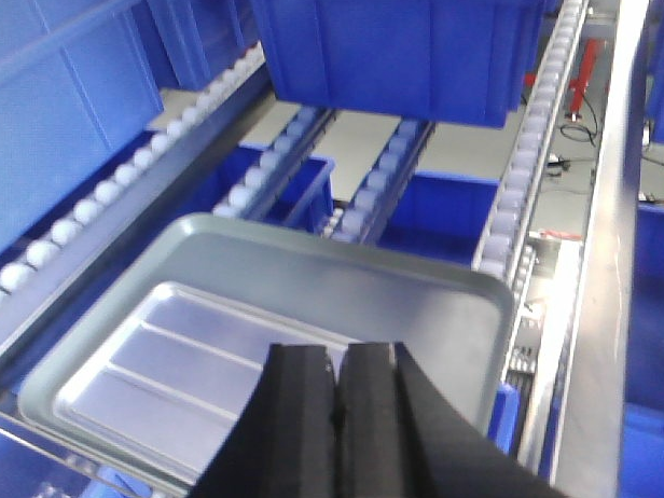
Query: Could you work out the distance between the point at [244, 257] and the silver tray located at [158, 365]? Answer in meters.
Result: About 0.134 m, straight-line.
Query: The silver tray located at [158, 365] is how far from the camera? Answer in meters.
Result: Approximately 0.432 m.
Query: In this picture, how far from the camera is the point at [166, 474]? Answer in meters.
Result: Somewhere near 0.368 m.
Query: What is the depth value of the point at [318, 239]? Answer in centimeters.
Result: Close to 51.6 cm.
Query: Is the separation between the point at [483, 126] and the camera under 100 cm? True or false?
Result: True.
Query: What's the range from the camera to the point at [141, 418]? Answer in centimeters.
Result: 40.1 cm from the camera.
